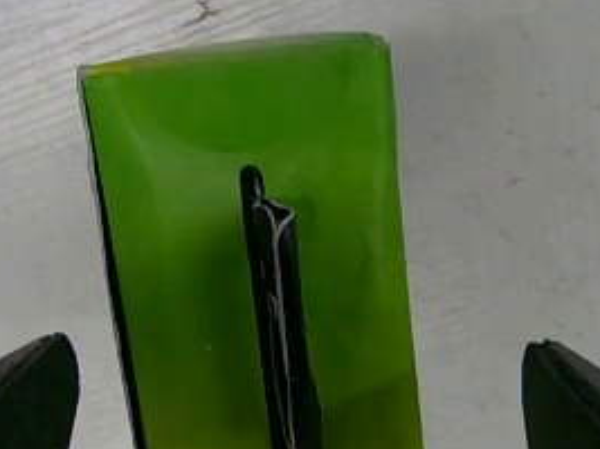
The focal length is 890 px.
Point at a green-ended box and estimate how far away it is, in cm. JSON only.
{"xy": [300, 108], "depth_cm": 14.9}
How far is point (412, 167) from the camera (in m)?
0.34
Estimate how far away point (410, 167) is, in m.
0.34
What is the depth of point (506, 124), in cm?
33.8
